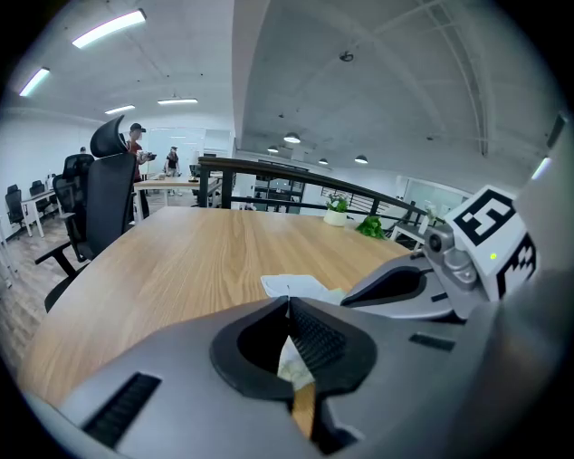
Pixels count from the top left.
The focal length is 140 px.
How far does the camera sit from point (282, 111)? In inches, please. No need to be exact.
Close to 147 in.

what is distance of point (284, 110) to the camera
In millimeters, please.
About 3675 mm.

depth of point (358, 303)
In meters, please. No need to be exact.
It's 0.12 m away.

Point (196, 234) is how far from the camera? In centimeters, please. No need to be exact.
Looks like 39 cm.

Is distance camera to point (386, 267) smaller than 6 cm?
No.

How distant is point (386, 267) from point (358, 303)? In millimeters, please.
Around 55 mm.

